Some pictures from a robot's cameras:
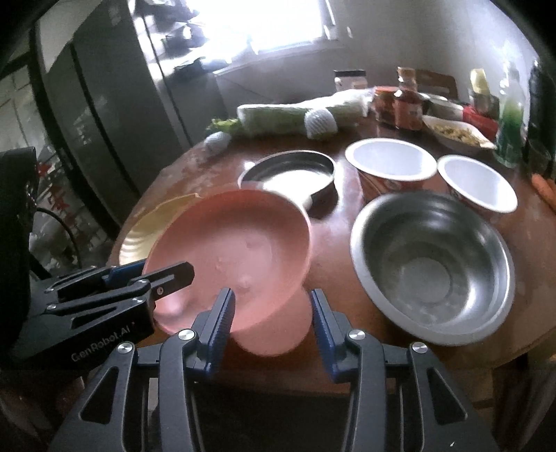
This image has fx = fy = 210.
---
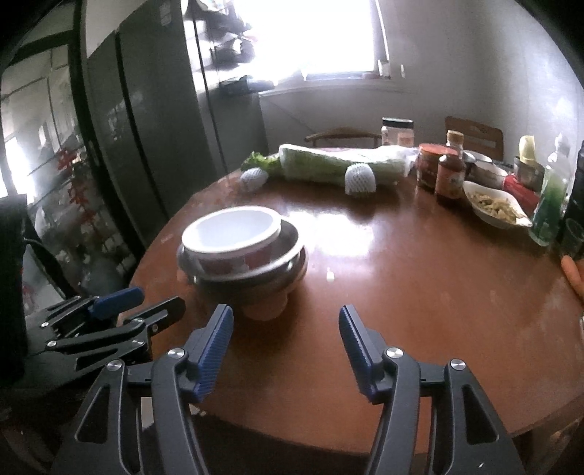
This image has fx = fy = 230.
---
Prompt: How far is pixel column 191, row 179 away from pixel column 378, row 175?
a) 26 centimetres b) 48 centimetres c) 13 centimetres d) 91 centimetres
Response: d

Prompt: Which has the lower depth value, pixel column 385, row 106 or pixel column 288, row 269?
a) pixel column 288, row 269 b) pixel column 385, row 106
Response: a

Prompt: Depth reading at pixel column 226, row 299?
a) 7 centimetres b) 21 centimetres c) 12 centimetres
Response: b

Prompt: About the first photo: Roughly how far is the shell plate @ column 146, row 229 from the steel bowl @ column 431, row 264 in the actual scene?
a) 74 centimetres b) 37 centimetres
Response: b

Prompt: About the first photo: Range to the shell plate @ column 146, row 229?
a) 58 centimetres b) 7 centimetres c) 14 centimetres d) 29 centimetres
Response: d

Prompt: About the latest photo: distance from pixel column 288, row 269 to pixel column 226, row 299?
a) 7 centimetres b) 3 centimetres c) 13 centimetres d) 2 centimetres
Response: a

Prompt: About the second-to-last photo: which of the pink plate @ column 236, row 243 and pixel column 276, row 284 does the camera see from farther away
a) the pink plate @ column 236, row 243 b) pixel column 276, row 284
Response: a

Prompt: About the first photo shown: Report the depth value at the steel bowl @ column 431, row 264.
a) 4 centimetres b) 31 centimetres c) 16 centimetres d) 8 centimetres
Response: c

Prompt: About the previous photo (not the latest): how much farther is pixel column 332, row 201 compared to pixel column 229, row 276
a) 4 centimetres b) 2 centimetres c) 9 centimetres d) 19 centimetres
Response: c

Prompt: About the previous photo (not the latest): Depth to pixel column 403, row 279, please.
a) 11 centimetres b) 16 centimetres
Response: b

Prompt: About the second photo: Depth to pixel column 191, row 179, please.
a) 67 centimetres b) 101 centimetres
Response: b

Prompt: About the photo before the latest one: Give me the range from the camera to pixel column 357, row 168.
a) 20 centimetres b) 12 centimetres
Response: a

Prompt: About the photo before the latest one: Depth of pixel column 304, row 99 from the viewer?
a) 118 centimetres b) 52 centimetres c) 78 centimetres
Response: a

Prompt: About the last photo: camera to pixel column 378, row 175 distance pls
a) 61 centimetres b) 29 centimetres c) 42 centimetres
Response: c

